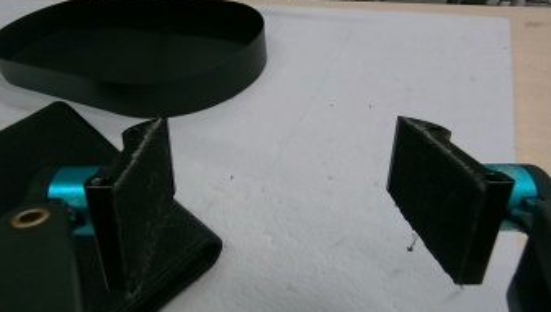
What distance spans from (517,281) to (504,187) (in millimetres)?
21

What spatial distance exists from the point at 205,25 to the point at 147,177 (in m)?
0.308

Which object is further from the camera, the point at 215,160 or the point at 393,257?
the point at 215,160

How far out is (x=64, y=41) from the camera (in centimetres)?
38.6

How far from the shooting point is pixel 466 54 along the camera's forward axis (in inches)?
10.92

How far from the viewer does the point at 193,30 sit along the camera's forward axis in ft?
1.209

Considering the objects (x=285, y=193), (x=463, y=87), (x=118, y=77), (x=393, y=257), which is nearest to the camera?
(x=393, y=257)

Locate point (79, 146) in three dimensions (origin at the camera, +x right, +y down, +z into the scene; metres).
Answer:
(-0.121, -0.006, 0.211)

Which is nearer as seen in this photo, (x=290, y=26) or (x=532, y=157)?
(x=532, y=157)

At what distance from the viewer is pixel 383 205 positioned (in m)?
0.178

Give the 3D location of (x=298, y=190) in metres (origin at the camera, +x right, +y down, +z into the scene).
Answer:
(0.012, 0.018, 0.191)

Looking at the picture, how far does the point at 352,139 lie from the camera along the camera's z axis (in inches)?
8.56

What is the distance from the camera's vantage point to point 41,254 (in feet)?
0.191

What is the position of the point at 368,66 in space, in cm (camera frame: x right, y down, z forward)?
(7.2, -7.0, 28.3)

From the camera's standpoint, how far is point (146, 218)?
0.298 ft

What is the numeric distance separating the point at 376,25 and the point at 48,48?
1.140 ft

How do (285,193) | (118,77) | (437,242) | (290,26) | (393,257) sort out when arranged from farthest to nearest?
(290,26) > (118,77) > (285,193) > (393,257) > (437,242)

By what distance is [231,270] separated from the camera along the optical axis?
0.159 m

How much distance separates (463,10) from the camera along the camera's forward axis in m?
0.356

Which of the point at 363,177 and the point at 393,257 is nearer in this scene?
the point at 393,257

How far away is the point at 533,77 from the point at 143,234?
0.278m

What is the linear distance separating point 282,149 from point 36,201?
15.2cm

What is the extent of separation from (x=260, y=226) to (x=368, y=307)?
6.1cm
